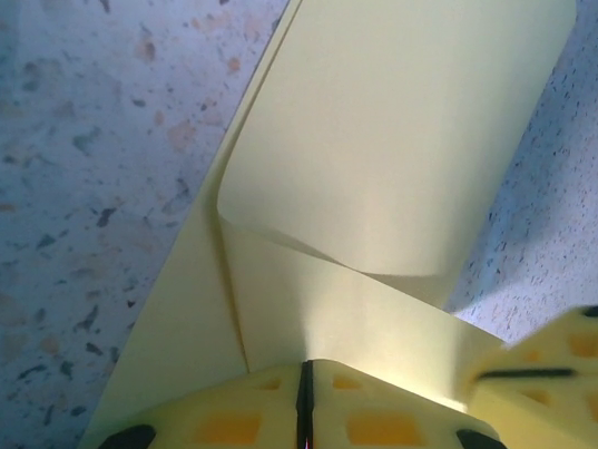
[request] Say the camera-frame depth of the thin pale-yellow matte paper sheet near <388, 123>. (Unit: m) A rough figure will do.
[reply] About 0.09m.
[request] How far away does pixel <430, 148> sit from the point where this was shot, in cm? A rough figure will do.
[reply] Approximately 10cm.
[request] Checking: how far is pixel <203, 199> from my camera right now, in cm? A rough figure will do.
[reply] Maybe 6cm.
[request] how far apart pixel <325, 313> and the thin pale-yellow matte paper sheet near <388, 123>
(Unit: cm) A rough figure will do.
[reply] approx 4cm
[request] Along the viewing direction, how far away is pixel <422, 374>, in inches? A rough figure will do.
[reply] Approximately 5in.
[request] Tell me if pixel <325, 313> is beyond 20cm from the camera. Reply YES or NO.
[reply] NO
